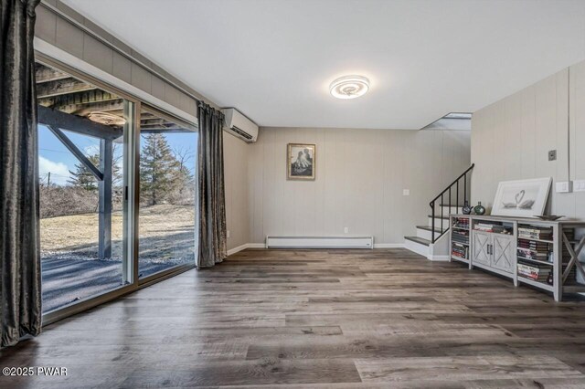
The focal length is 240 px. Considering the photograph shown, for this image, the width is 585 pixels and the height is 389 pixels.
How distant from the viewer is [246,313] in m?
2.13

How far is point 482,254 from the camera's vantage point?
342 centimetres

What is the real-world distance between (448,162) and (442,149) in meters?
0.31

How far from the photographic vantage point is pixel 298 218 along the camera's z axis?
5211 millimetres

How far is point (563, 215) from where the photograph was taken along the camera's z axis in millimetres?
2787

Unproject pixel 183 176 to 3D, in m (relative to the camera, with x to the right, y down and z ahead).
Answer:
(-1.63, -0.27, 3.53)

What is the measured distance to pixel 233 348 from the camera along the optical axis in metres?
1.63

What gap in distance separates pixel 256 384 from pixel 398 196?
479 cm

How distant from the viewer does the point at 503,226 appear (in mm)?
3289

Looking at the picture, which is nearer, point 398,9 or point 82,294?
point 398,9

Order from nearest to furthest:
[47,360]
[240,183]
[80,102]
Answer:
[47,360] → [80,102] → [240,183]

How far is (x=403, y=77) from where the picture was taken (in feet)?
9.57

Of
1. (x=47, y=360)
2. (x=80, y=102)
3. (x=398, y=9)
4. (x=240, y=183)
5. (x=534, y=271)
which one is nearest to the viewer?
(x=47, y=360)

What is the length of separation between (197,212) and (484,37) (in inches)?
155

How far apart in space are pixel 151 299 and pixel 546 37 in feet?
15.0

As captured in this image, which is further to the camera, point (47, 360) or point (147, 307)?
point (147, 307)

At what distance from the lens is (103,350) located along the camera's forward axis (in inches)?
62.9

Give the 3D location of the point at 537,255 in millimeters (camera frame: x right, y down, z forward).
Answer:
(2770, 689, 2688)

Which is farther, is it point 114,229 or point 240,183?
point 240,183

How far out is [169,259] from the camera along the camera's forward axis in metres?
3.35

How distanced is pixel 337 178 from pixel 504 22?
11.5 ft

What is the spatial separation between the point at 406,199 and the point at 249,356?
15.5 feet

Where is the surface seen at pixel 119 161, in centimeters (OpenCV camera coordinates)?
(-186, -36, 255)
